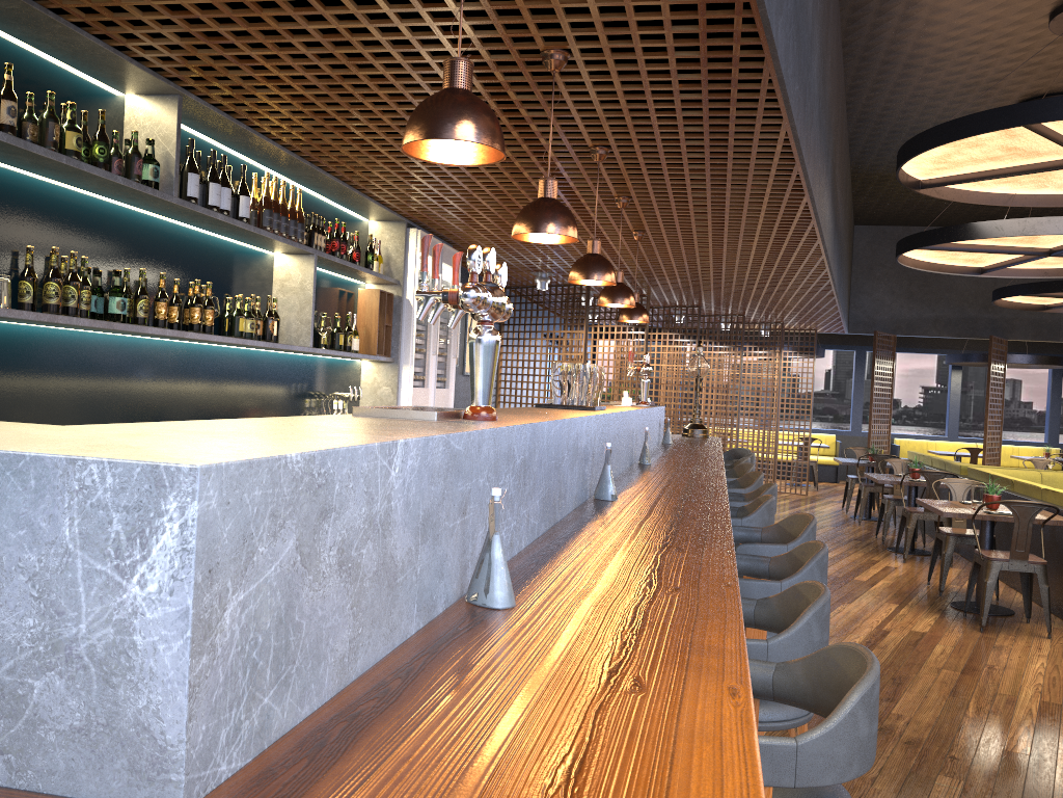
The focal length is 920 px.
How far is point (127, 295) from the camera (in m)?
3.980
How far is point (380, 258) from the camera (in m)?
6.742
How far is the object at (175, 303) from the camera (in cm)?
436.8
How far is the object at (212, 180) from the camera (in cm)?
443.5
